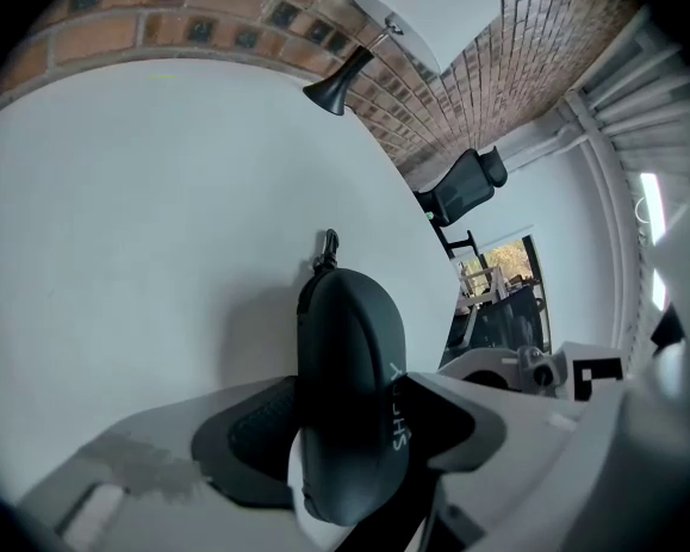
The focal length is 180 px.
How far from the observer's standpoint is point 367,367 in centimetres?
9.5

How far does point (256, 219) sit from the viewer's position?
12.8cm

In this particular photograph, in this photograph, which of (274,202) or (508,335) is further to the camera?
(508,335)

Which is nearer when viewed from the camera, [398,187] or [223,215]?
[223,215]

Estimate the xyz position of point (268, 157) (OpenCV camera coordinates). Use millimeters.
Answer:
(-76, -119, 156)

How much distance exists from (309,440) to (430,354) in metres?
0.191

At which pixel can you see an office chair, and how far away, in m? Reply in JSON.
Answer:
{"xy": [465, 178], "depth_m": 1.028}

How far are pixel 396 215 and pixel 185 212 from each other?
0.901 ft

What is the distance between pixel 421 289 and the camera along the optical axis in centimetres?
25.6

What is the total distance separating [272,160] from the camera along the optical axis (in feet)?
0.517

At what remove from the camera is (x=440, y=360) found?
0.761 ft

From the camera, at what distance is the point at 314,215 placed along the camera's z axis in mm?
168

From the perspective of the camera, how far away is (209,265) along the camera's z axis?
0.097 meters

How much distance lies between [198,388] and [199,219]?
10.5 cm

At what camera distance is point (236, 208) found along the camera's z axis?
4.75 inches

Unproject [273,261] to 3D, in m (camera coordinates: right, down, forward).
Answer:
(-0.052, -0.011, 0.127)

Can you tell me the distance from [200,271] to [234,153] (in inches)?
4.59

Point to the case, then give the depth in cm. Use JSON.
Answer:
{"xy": [348, 333], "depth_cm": 9.9}

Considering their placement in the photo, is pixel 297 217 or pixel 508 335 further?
pixel 508 335
